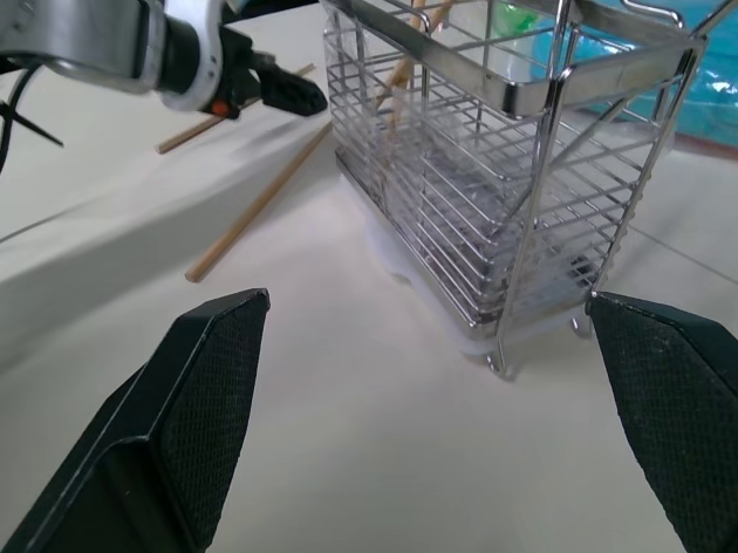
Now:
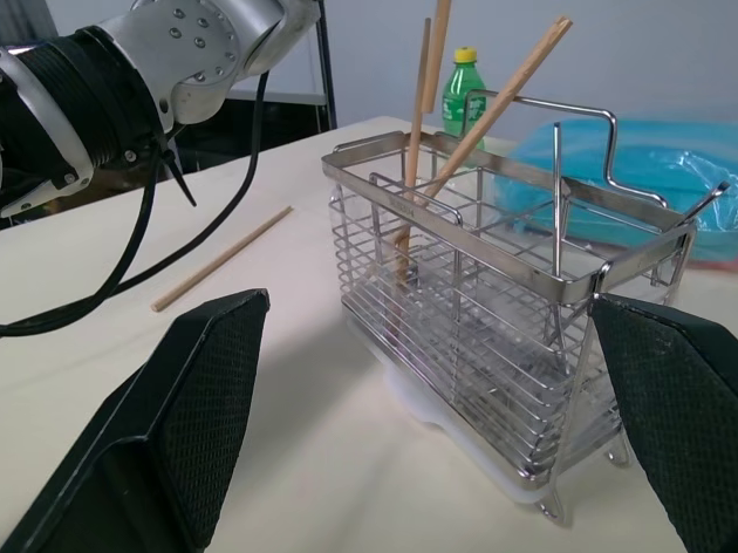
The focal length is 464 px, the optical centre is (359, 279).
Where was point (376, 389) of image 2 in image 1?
[352, 238]
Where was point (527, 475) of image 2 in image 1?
[475, 324]
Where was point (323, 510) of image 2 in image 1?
[273, 337]
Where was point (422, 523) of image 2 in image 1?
[364, 358]
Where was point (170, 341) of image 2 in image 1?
on the gripper
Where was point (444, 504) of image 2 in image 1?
[390, 345]
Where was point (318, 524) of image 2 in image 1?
[265, 348]
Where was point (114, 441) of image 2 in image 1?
on the gripper
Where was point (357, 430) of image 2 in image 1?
[323, 273]
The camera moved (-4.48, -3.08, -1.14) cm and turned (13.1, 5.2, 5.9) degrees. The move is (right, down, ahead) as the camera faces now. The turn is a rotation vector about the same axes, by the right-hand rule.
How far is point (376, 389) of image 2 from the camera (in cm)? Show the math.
Same point in image 1: (352, 238)
Lens distortion: small
With the camera's turn undone = (352, 238) rotated by (-13.1, -5.2, -5.9) degrees = (311, 348)
Parallax in x = 311 - 376 = -65 px
Pixels from centre = 311 - 359 = -48 px
Depth = (focal length * move right - pixels from centre * move ahead) / parallax = (464 * (-4.48) - (-48) * (-1.14)) / (-65) = (-2078.72 - 54.72) / (-65) = -2133.44 / (-65) = 32.8 cm
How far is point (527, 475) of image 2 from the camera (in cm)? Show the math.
Same point in image 1: (475, 324)
Lens distortion: small
With the camera's turn undone = (475, 324) rotated by (-13.1, -5.2, -5.9) degrees = (445, 423)
Parallax in x = 445 - 527 = -82 px
Pixels from centre = 445 - 359 = 86 px
Depth = (focal length * move right - pixels from centre * move ahead) / parallax = (464 * (-4.48) - 86 * (-1.14)) / (-82) = (-2078.72 - (-98.04)) / (-82) = -1980.68 / (-82) = 24.2 cm
